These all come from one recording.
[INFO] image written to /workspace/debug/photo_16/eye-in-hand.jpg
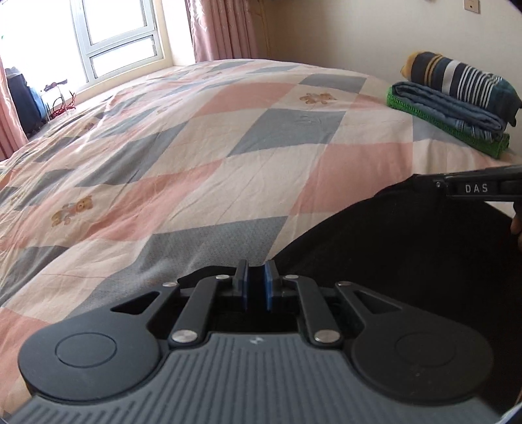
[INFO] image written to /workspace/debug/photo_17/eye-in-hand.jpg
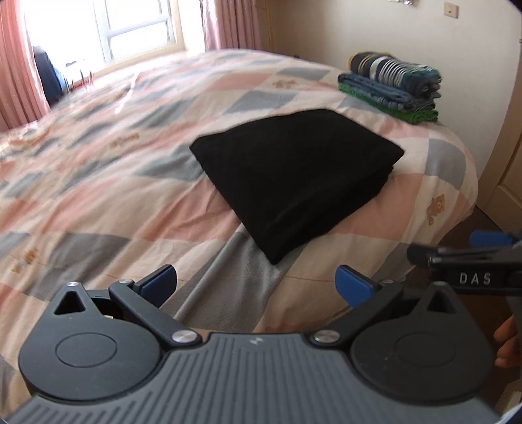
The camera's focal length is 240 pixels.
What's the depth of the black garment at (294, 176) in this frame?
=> 30.7 cm.
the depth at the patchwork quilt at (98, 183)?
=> I'd say 39.1 cm.
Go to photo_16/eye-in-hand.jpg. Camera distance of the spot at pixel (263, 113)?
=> Roughly 39.6 cm from the viewpoint.
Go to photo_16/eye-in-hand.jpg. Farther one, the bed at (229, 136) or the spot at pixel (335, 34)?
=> That's the spot at pixel (335, 34).
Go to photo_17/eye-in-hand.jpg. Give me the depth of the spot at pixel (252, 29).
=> Depth: 178.3 cm.
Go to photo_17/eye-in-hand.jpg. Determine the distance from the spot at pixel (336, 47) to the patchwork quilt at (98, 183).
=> That's roughly 197.4 cm.
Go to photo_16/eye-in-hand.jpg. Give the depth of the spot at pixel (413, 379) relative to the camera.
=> Roughly 3.7 cm.
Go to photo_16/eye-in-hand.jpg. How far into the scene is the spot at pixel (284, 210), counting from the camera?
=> 23.0 cm or so.
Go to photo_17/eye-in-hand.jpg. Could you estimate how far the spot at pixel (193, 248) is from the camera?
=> Depth: 28.8 cm.
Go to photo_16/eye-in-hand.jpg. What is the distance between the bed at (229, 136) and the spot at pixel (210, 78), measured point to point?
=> roughly 55.0 cm
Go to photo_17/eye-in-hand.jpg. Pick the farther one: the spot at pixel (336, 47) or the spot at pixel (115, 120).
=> Farther: the spot at pixel (336, 47)
